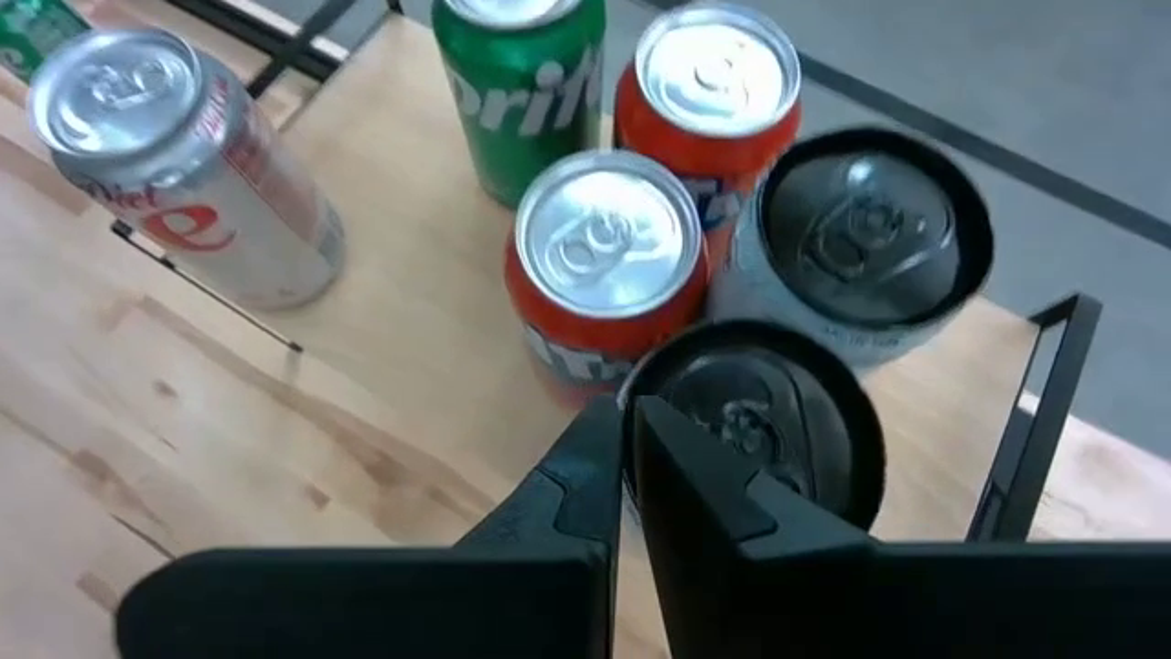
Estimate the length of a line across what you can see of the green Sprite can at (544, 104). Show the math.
Physical span: about 5.8 cm
Edges: (456, 104), (599, 104)
Span in the image = 599 - 456 = 143 px
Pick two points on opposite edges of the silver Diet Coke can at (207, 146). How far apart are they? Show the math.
Physical span: about 6.1 cm
Edges: (143, 232), (247, 95)
Span in the image = sqrt((247 - 143)^2 + (232 - 95)^2) = 172 px
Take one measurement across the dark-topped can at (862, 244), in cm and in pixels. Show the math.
Physical span: about 5.3 cm
Edges: (750, 206), (981, 286)
Span in the image = sqrt((981 - 750)^2 + (286 - 206)^2) = 244 px
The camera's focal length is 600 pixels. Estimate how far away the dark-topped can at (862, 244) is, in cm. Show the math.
Distance = focal length * physical span / span in the image = 600 * 5.3 / 244 = 13.0 cm
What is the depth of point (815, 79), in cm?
157.1
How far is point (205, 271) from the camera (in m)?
0.249
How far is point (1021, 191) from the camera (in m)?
1.450
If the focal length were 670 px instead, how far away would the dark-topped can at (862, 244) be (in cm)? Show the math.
Distance = focal length * physical span / span in the image = 670 * 5.3 / 244 = 14.6 cm
